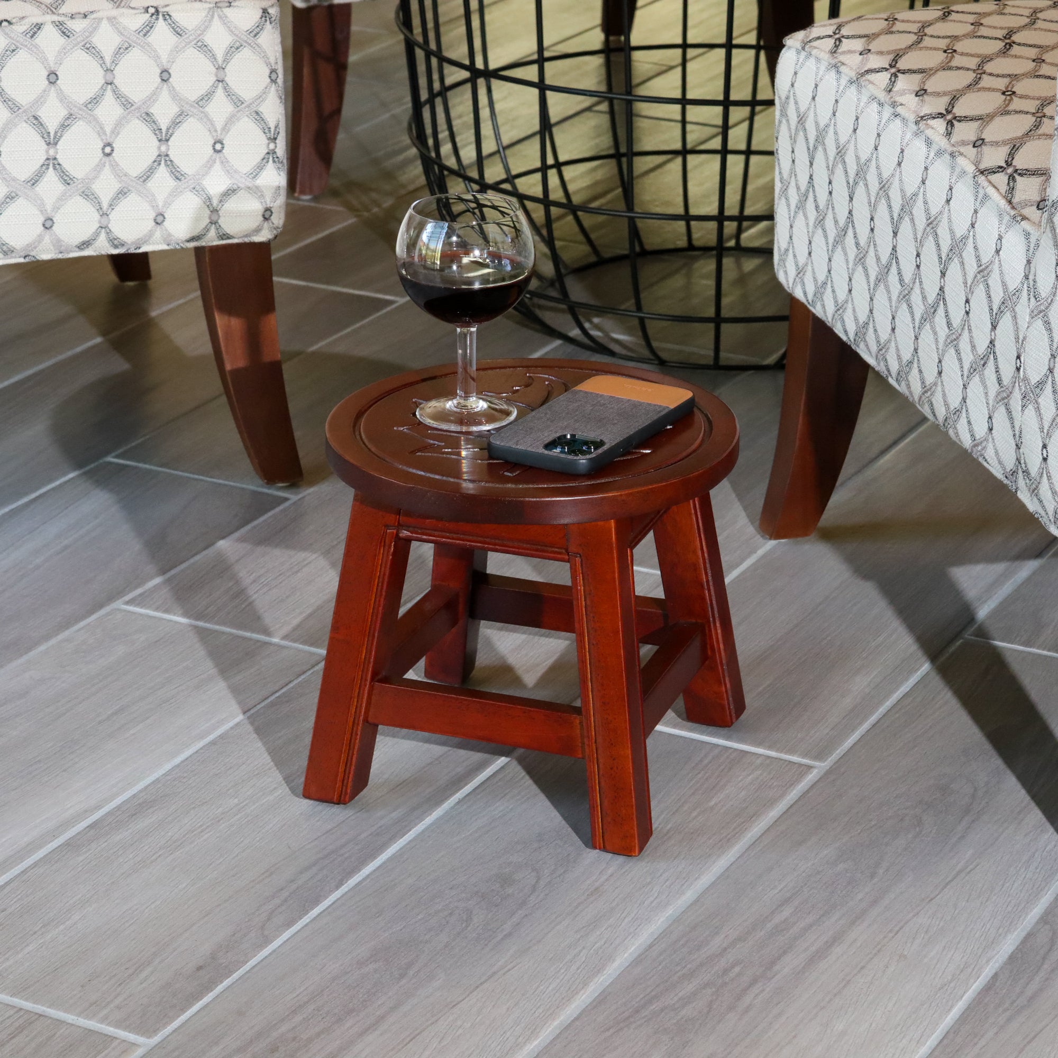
The longest measurement of the phone case located at (590, 423) is around 0.5 ft.
The segment joining the round stool seat located at (508, 486) and the wine glass located at (464, 288) has a length of 0.5 ft.
The object referred to as the wine glass is roughly 0.5 ft long.
End to end, the round stool seat spans about 0.9 ft.
To fit around the wine glass, the fingers should spread 0.3 ft.
